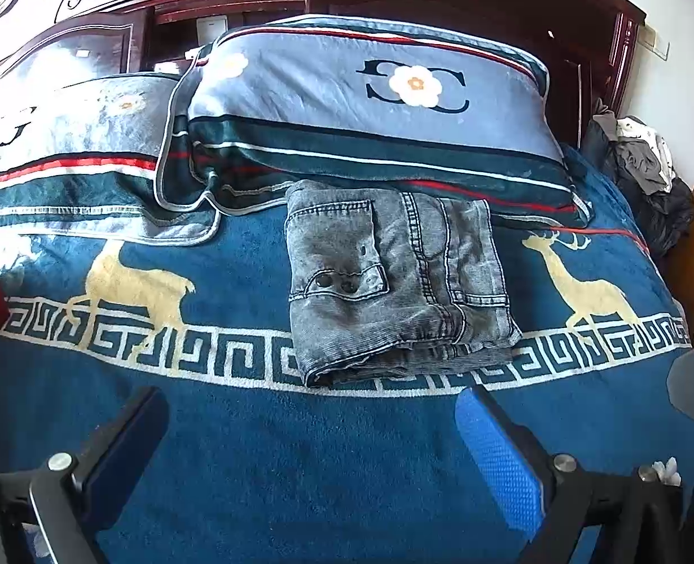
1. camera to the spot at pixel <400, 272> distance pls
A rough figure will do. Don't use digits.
Three hundred fifteen millimetres
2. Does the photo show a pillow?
Yes
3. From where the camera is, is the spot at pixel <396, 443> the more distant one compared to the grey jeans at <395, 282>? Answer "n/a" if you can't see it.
No
